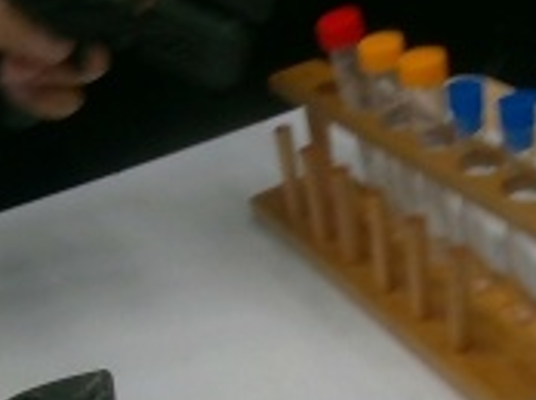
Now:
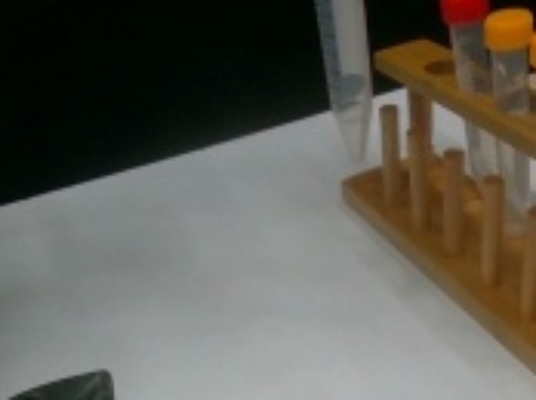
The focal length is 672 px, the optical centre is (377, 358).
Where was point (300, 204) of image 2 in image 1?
[211, 222]
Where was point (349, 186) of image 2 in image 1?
[257, 203]
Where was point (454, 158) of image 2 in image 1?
[343, 172]
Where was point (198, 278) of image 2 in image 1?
[113, 300]
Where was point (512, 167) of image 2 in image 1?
[400, 178]
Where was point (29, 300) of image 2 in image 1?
out of view
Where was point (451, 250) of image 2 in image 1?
[350, 259]
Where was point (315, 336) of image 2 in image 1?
[225, 349]
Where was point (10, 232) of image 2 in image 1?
out of view
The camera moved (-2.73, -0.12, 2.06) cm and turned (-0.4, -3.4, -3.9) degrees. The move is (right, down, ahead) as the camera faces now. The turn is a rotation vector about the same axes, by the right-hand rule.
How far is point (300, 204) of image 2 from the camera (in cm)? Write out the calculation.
In image 1: (211, 222)
Lens distortion: small
With the camera's turn undone = (211, 222) rotated by (0.4, 3.4, 3.9) degrees = (262, 209)
Shift in x = 262 - 300 = -38 px
Pixels from centre = 262 - 377 = -115 px
Depth = (focal length * move right - pixels from centre * move ahead) / shift = (672 * (-2.73) - (-115) * 2.06) / (-38) = (-1834.56 - (-236.9)) / (-38) = -1597.66 / (-38) = 42.0 cm
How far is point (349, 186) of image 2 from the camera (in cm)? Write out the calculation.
In image 1: (257, 203)
Lens distortion: small
With the camera's turn undone = (257, 203) rotated by (0.4, 3.4, 3.9) degrees = (308, 193)
Shift in x = 308 - 349 = -41 px
Pixels from centre = 308 - 377 = -69 px
Depth = (focal length * move right - pixels from centre * move ahead) / shift = (672 * (-2.73) - (-69) * 2.06) / (-41) = (-1834.56 - (-142.14)) / (-41) = -1692.42 / (-41) = 41.3 cm
